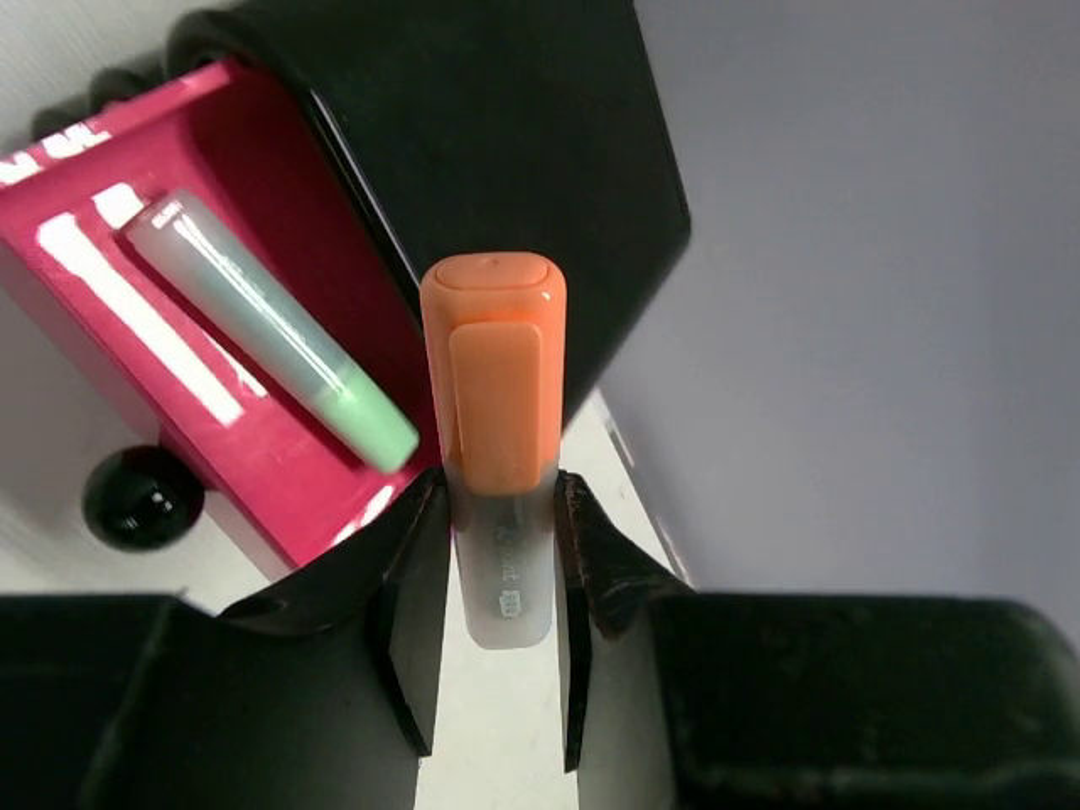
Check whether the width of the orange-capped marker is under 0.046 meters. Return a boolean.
true
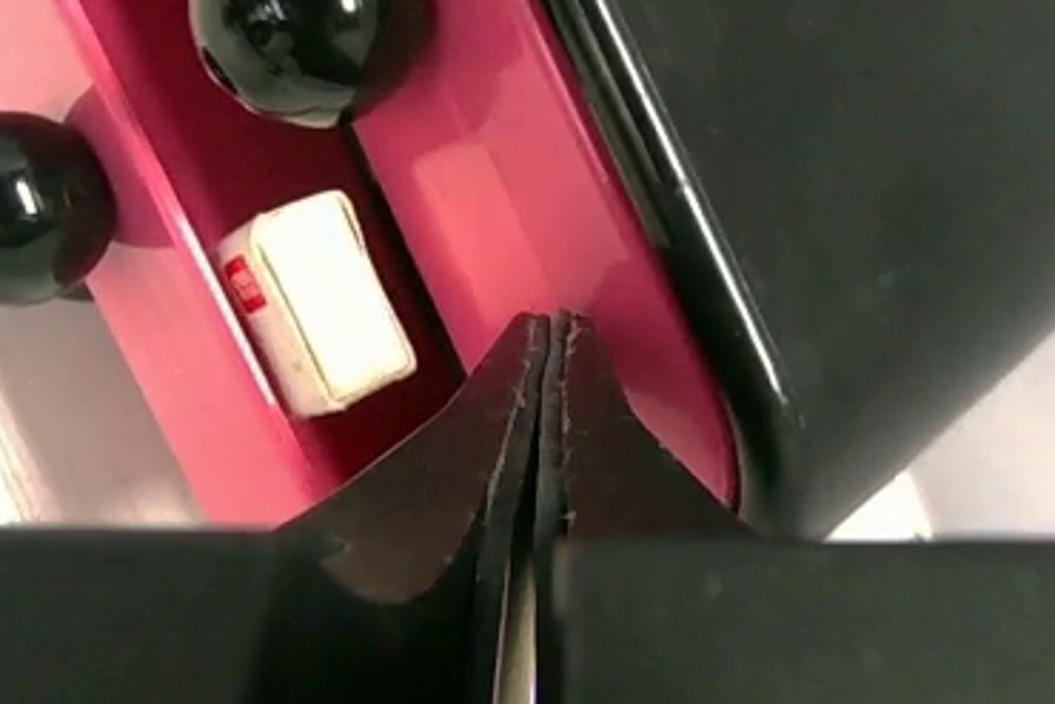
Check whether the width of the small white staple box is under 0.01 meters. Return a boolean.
false
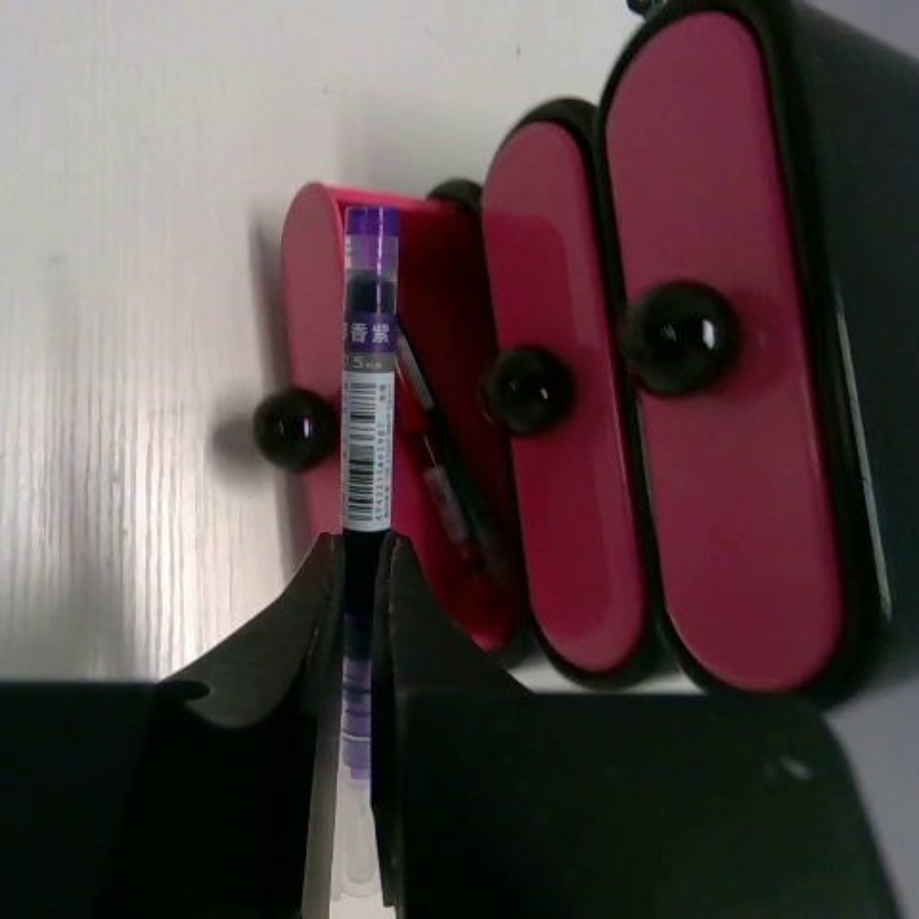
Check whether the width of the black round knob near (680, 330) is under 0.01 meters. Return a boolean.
false
